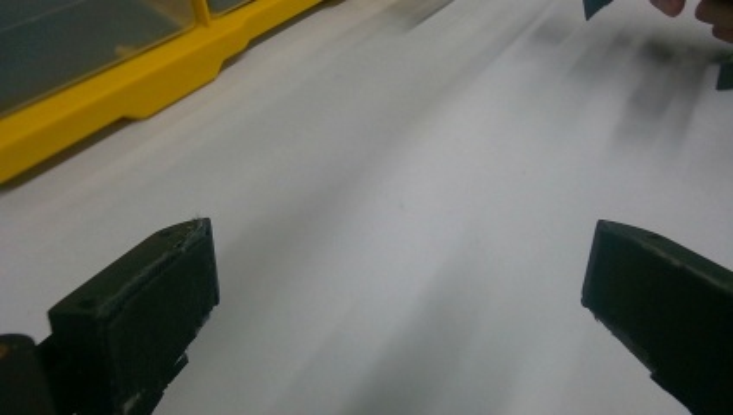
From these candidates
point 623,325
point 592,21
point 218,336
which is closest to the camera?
point 623,325

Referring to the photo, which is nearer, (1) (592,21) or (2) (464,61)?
(2) (464,61)

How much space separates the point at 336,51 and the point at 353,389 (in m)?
0.216

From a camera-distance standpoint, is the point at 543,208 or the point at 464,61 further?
the point at 464,61

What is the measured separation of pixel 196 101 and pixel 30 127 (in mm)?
77

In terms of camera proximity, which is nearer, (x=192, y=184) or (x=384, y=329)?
(x=384, y=329)

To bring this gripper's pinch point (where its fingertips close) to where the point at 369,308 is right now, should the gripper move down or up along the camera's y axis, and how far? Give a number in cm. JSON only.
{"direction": "down", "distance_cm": 3.4}

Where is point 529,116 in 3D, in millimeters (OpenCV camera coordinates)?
(104, -57, 234)

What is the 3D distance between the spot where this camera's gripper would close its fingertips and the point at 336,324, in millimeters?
56

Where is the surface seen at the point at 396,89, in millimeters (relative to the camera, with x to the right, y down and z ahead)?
(21, -76, 240)

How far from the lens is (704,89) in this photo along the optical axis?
270mm

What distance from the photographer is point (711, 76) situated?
0.919 feet

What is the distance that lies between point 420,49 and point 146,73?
179 millimetres

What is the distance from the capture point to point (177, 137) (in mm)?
198

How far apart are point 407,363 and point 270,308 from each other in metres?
0.057

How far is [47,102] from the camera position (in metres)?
0.170

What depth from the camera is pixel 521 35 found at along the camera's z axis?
295mm

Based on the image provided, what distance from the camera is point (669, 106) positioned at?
0.830 ft

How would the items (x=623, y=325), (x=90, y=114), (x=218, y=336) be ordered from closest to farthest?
1. (x=623, y=325)
2. (x=218, y=336)
3. (x=90, y=114)

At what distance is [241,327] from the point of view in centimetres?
14.3

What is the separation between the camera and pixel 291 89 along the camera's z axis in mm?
231

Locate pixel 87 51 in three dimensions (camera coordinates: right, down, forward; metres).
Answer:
(-0.143, -0.080, 0.191)

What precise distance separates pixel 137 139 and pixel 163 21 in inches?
2.84

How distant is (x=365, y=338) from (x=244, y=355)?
0.045 m

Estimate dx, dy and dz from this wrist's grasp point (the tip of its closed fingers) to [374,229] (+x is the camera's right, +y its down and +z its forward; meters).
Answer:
(-0.006, 0.004, 0.062)

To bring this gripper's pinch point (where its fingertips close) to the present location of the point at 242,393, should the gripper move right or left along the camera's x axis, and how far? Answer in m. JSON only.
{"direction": "left", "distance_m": 0.053}

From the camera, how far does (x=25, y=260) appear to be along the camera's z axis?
15.1cm
